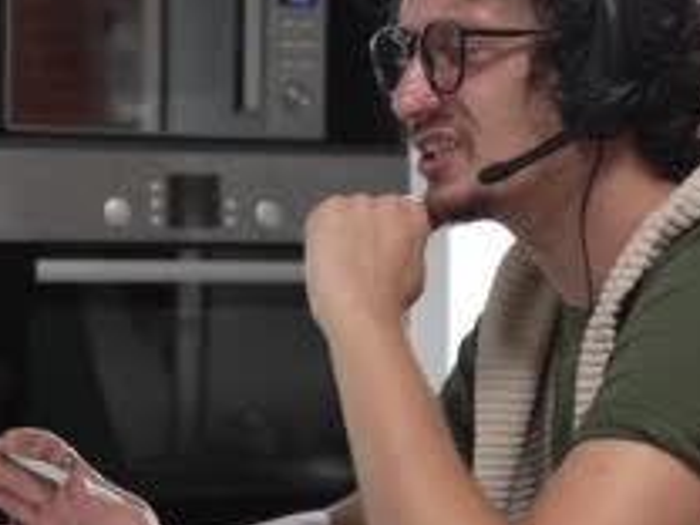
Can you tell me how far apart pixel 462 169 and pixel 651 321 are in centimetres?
28

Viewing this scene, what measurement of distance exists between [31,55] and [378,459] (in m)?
2.05

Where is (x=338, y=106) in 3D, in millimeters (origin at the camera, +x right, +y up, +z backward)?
(-18, 248, -3550)

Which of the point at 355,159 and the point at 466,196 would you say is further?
the point at 355,159

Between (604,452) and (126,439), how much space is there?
212 cm

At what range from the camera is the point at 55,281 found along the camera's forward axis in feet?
10.6

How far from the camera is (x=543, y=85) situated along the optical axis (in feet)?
5.25

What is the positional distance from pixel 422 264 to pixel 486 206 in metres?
0.10

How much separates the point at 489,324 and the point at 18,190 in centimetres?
169

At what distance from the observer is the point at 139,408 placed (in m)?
3.37

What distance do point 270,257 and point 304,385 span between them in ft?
0.69

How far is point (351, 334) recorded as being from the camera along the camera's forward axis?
1.44 metres

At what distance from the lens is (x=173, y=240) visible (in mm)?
3342

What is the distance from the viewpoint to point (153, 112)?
3374 mm

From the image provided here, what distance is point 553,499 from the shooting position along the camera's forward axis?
1313 mm

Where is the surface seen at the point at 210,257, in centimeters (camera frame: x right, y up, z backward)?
(-21, 1, -338)

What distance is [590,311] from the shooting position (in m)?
1.64

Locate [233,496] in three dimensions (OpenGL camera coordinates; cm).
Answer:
(-17, -35, -338)

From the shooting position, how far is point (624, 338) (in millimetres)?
1394

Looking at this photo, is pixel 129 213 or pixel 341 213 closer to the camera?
pixel 341 213

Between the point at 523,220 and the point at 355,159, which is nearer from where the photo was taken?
the point at 523,220
